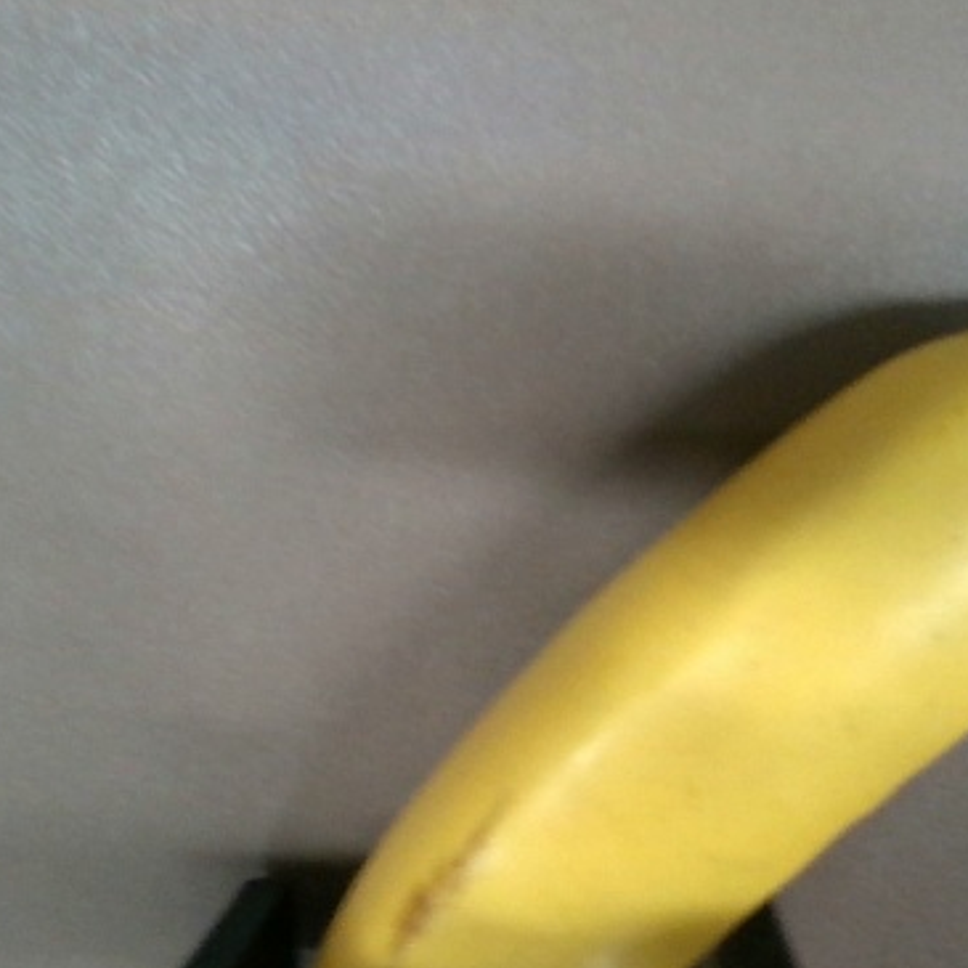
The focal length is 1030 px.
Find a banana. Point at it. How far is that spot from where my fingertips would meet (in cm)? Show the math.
Where the fingertips would meet: at (503, 962), depth: about 16.4 cm
Banana: at (916, 550), depth: about 10.4 cm
Forward = object depth - fingertip depth = 10.4 - 16.4 = -6.0 cm
Right of the fingertips: about 4.5 cm
Down from the fingertips: about -6.5 cm
Distance = sqrt(forward^2 + right^2 + down^2) = sqrt((-6.0)^2 + 4.5^2 + (-6.5)^2) = 9.9 cm
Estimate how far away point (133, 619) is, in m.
0.141
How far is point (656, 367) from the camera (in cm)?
13.1
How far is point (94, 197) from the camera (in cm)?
12.6
